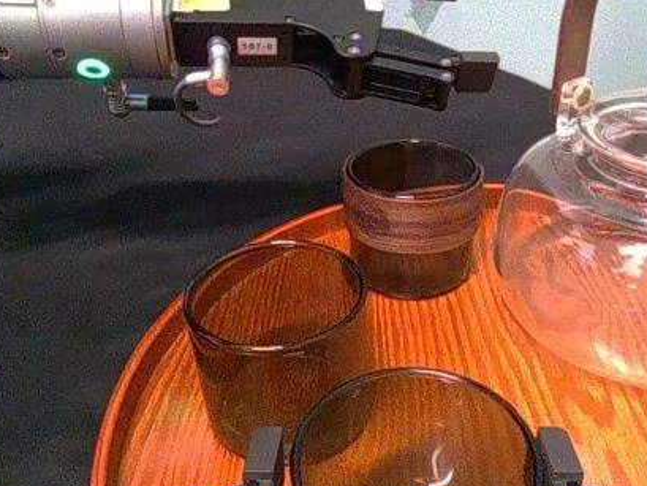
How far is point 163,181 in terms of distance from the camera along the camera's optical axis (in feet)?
1.54

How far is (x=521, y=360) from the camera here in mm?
273

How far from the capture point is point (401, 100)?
0.979 ft

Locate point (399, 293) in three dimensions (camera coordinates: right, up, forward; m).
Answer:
(0.040, -0.026, 0.320)

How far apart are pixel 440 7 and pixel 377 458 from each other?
674 mm

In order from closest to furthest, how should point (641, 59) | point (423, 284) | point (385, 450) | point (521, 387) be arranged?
point (385, 450) < point (521, 387) < point (423, 284) < point (641, 59)

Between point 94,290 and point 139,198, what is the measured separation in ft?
0.36

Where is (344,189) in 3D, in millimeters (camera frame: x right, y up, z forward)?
(11, 27, 317)

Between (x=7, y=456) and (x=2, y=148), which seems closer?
(x=7, y=456)

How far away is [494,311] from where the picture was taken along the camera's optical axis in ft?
1.00

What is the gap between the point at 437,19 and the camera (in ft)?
2.52

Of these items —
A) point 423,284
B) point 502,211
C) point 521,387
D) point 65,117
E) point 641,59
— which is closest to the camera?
point 521,387

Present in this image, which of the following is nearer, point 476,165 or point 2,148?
point 476,165

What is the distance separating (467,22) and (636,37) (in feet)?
0.80

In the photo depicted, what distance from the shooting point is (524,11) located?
24.26 inches

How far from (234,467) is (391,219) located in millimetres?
132

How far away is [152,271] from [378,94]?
0.17 meters

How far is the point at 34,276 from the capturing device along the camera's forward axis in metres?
0.38

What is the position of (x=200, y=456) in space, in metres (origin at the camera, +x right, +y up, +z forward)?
(-0.048, -0.083, 0.246)

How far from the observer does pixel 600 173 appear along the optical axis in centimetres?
24.7

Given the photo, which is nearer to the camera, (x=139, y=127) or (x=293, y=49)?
(x=293, y=49)

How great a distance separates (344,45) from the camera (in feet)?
0.95

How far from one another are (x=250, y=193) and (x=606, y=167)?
257 mm
